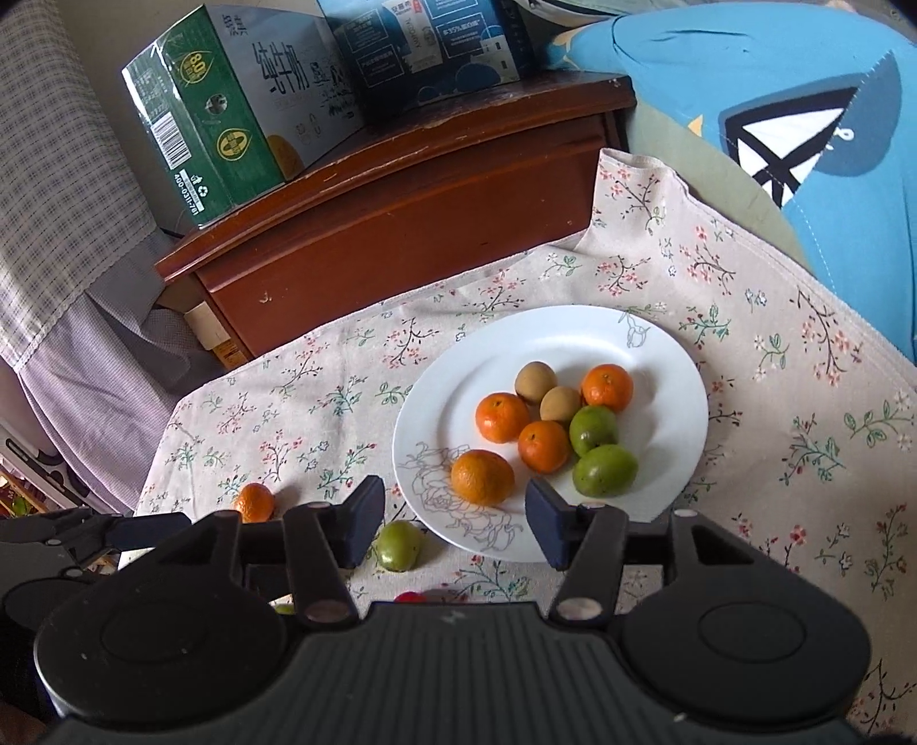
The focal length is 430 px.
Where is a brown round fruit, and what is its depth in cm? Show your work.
Pixel: (536, 379)
Edges: (520, 397), (548, 365)
Size in the image = √((548 − 520)² + (397 − 365)²) = 43 px
Actual size ≈ 2.8 cm
Depth = focal length × actual size ÷ size in the image = 430 × 2.8 ÷ 43 = 28.0 cm
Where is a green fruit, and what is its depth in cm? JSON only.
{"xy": [606, 471], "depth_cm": 20.2}
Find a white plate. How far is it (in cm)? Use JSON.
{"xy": [663, 425], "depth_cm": 23.3}
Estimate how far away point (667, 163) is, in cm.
28.3
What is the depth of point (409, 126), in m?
0.337
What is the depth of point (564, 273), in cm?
37.5
